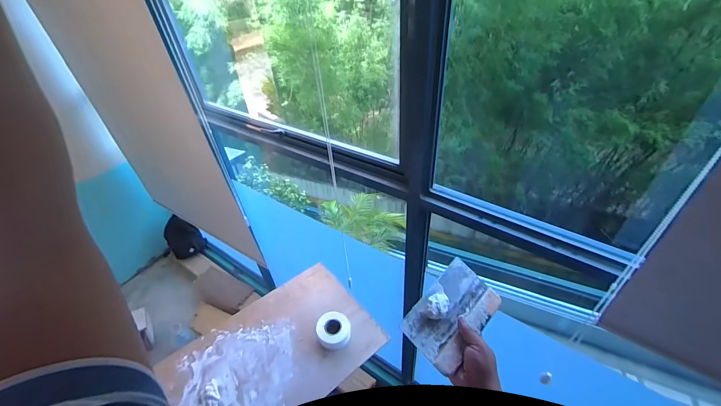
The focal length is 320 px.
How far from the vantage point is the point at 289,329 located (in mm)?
1074

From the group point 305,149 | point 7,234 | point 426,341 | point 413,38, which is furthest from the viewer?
point 305,149

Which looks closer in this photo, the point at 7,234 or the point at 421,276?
the point at 7,234

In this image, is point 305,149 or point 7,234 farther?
point 305,149

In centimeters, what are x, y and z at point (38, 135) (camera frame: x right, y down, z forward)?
(-23.9, -5.0, 23.4)

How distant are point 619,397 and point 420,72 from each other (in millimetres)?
1183

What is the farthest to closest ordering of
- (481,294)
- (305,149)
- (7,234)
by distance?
(305,149)
(481,294)
(7,234)

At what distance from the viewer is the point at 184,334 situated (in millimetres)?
2364

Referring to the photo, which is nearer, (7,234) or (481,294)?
(7,234)

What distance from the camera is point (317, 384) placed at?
3.173 ft

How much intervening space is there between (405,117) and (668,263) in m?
0.714

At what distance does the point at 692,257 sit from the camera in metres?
0.631

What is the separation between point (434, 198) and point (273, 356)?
73.6 centimetres

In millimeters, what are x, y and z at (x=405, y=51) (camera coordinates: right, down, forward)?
(120, -405, 845)

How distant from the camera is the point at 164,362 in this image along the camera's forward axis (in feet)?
3.357

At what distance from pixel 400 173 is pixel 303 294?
577 millimetres

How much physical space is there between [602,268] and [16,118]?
105.6 cm

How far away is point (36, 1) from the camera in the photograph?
73.04 inches

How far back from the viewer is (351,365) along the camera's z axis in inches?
39.56

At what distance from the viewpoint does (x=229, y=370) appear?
989 mm

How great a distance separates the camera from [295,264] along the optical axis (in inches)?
84.77

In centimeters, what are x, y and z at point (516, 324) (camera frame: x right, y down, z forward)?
(64.4, 50.4, 130.5)

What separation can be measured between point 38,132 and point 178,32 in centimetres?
146.6
